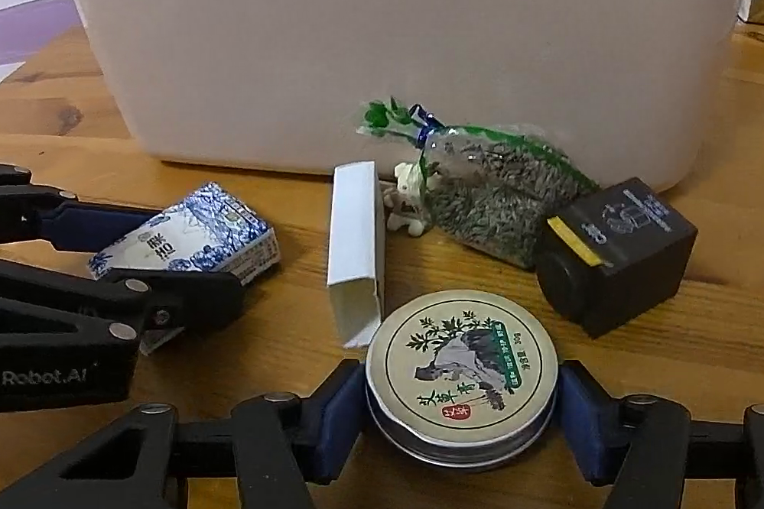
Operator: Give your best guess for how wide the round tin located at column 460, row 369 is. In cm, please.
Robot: 4.5
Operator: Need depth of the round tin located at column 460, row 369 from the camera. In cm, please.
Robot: 13.5
